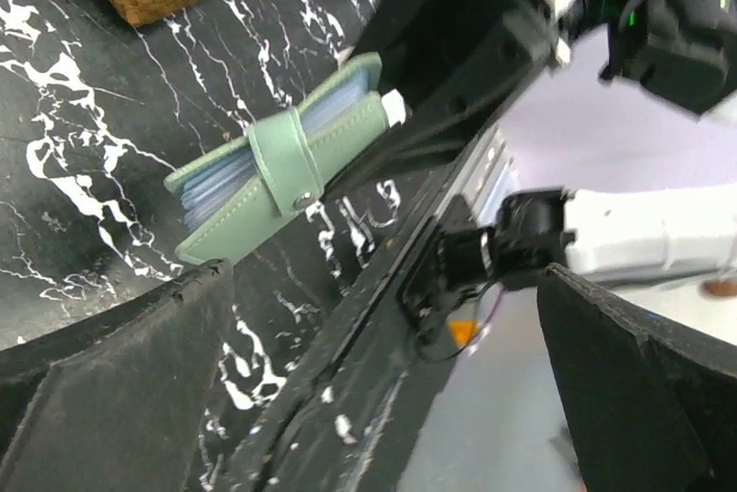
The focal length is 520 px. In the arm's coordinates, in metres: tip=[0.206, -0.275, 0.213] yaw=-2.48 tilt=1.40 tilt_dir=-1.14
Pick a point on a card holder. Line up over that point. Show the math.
Card holder: at (247, 187)
Where the gripper would land: (69, 337)
Offset right in the image: about 0.001 m
Offset up in the image: about 0.046 m
Image right, in the arm's axes = (cos(yaw), sin(yaw)) = (cos(-2.48), sin(-2.48)) = (-0.789, -0.614)
Image up, in the arm's axes = (-sin(yaw), cos(yaw)) = (0.614, -0.789)
Move = offset right * image right + offset up * image up = 0.001 * (-0.789, -0.614) + 0.046 * (0.614, -0.789) = (0.027, -0.037) m
Goal = tip + move = (0.206, -0.275) + (0.027, -0.037) = (0.233, -0.312) m
Length of the move = sqrt(0.027^2 + (-0.037)^2) = 0.046 m
Lined up before moving (within 0.02 m)? 0.046 >= 0.02, so no
